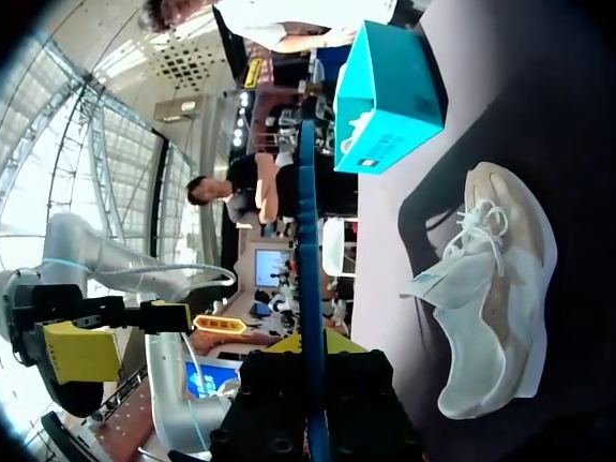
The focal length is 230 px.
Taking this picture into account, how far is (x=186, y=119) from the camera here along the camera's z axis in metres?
5.224

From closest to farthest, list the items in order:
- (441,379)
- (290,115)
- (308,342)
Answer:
1. (308,342)
2. (441,379)
3. (290,115)

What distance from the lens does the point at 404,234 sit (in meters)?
0.504

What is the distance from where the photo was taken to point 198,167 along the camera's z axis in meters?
5.847

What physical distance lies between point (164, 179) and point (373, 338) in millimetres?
6881

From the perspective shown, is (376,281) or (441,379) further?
(376,281)

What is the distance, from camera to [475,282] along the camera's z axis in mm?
136

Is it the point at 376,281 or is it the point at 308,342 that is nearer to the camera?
the point at 308,342

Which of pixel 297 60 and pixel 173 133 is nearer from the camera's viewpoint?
pixel 297 60

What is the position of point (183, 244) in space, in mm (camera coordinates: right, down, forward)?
(-3788, 368, 6125)

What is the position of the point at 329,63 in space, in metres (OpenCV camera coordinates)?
(0.266, -2.331, 2.492)

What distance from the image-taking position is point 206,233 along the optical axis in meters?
6.749

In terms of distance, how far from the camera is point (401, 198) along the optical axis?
1.733 ft

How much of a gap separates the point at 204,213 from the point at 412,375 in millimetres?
7146

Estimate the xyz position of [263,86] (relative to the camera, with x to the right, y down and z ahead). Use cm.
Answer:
(-119.6, -378.6, 493.4)

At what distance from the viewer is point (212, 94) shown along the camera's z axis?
5.021 metres

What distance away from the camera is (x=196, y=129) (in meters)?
5.433

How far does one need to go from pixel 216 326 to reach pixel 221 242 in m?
3.180

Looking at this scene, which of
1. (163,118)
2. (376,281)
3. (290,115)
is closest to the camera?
(376,281)

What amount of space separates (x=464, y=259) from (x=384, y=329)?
49.9cm

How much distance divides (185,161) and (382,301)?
22.320 feet

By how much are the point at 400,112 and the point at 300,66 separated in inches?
233.47

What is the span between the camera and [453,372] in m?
0.169
